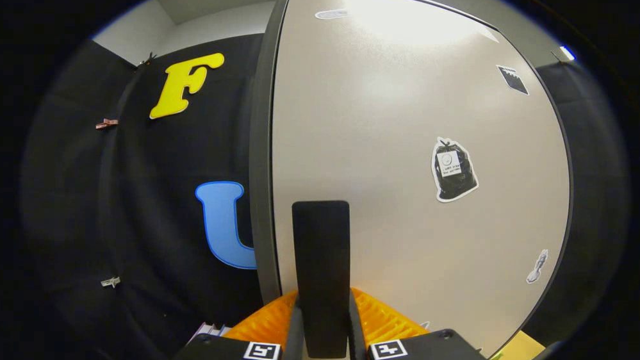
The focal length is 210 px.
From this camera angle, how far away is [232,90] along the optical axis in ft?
2.068

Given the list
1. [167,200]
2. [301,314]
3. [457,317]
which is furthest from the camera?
[167,200]

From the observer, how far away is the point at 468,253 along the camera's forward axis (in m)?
0.134

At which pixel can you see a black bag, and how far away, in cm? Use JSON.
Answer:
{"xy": [454, 170], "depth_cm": 14.1}

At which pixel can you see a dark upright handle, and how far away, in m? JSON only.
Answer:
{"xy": [321, 275], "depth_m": 0.098}

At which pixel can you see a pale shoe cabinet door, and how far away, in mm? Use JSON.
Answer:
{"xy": [418, 173], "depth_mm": 140}

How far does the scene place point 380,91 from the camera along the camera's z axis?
5.70 inches

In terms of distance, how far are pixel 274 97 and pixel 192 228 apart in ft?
2.028

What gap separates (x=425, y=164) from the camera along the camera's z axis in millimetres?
140

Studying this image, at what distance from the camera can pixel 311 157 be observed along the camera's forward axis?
0.463ft

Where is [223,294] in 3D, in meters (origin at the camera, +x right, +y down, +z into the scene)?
(-0.334, 0.433, 0.558)

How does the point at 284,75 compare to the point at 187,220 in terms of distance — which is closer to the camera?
the point at 284,75

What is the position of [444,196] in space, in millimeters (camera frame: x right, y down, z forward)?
(94, 12, 138)

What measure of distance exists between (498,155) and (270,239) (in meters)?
0.209

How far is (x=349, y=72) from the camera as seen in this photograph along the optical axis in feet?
0.479

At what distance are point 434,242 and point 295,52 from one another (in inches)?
8.32

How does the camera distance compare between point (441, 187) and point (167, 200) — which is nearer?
point (441, 187)

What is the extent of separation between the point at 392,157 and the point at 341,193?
0.046m

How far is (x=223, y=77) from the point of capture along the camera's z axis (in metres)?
0.627

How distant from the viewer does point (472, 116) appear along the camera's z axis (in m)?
0.141
